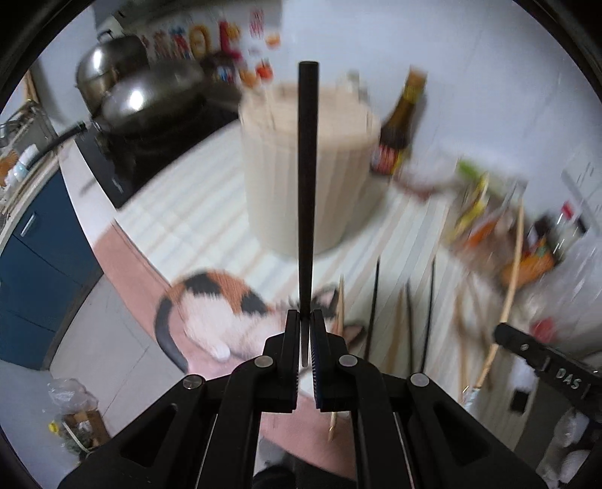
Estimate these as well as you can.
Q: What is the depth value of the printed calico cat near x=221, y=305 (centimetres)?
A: 29.9 centimetres
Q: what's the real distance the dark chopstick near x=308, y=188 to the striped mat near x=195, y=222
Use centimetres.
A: 33.4 centimetres
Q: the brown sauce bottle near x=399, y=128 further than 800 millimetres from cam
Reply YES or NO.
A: NO
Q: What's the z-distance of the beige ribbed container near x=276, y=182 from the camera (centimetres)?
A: 21.0 centimetres
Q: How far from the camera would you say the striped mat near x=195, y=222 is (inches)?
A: 14.0 inches
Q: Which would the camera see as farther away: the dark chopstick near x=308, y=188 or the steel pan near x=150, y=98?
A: the steel pan
